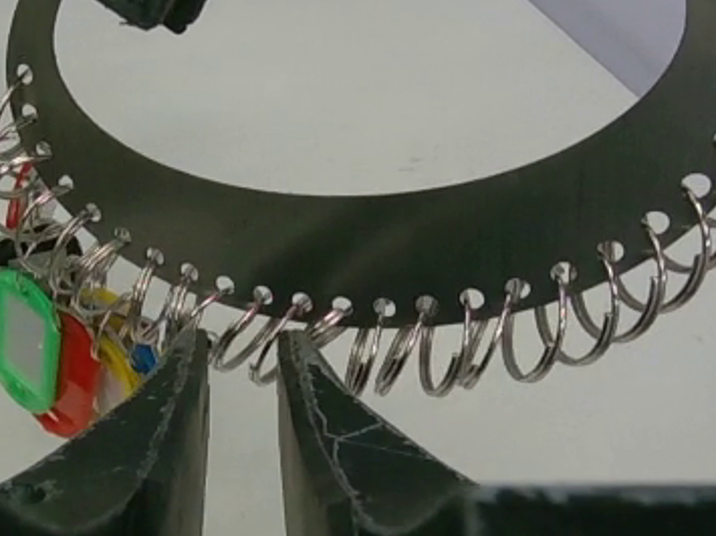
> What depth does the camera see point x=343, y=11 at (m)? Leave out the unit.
0.657
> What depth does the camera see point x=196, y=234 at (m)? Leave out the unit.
0.150
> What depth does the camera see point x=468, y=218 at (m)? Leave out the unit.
0.146
